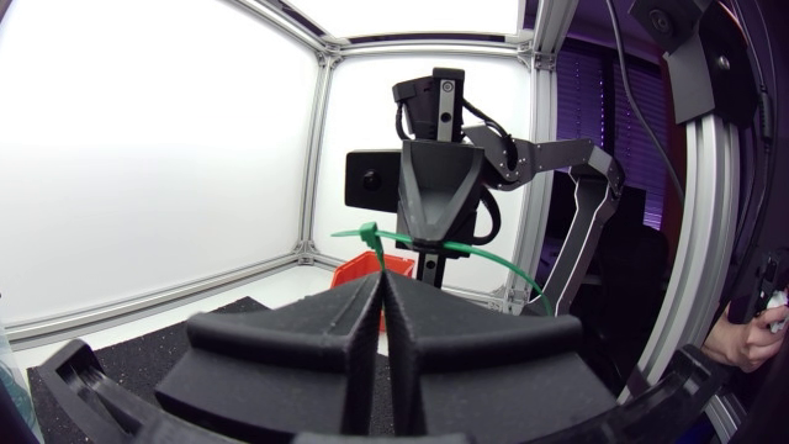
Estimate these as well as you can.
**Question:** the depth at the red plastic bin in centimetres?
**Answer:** 75.9 centimetres

